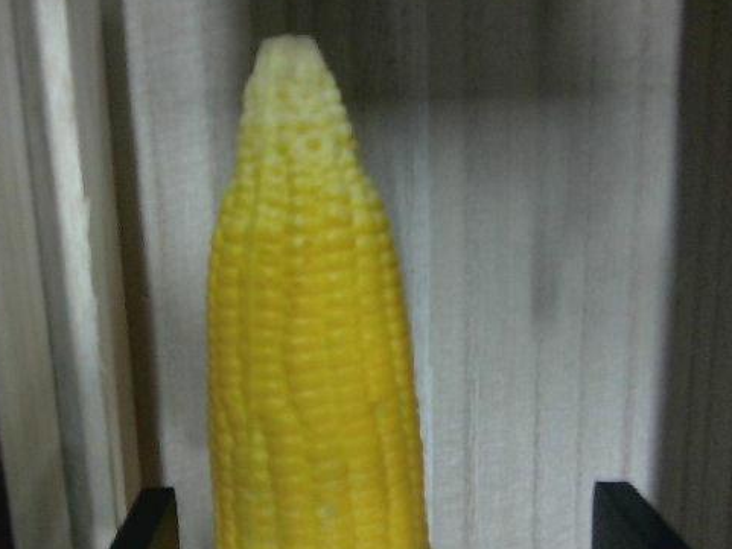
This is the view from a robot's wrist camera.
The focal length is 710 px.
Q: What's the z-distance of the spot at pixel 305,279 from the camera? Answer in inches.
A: 5.3 inches
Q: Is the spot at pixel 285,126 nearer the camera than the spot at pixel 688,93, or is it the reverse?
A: the spot at pixel 285,126
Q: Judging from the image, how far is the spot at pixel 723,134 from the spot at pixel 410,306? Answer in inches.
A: 3.9 inches
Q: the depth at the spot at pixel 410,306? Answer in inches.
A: 7.6 inches
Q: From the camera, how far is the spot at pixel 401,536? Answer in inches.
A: 5.8 inches
